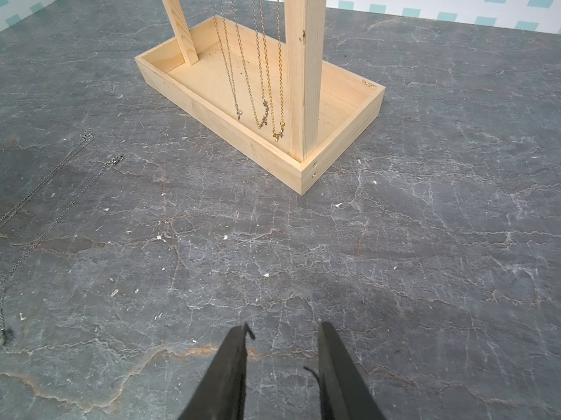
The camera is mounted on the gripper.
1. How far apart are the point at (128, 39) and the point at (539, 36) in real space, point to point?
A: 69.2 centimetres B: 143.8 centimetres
A
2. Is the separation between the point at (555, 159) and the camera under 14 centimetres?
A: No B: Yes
A
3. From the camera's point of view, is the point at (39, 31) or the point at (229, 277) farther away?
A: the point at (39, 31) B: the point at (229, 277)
A
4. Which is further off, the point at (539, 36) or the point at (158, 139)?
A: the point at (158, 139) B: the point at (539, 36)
B
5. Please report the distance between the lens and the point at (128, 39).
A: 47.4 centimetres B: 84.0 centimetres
A
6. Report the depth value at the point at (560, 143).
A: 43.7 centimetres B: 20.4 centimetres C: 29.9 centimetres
C
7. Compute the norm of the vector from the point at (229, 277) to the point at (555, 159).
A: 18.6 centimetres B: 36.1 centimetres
B
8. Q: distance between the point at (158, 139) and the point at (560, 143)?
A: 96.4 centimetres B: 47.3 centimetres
B
